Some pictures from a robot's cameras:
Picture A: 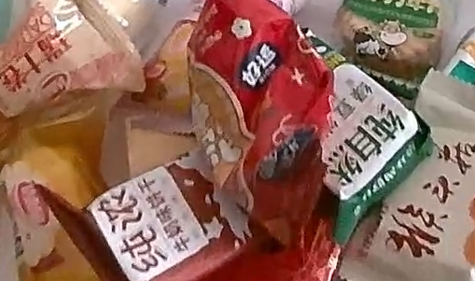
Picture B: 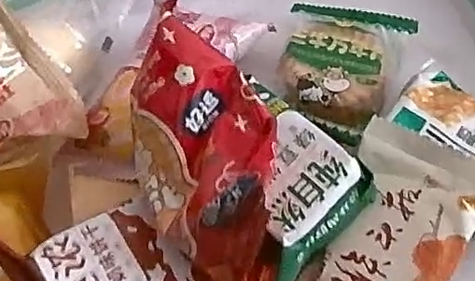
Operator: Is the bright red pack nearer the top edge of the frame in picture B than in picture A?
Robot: No
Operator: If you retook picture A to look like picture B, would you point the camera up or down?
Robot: Up
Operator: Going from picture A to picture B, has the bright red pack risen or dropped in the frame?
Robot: Dropped
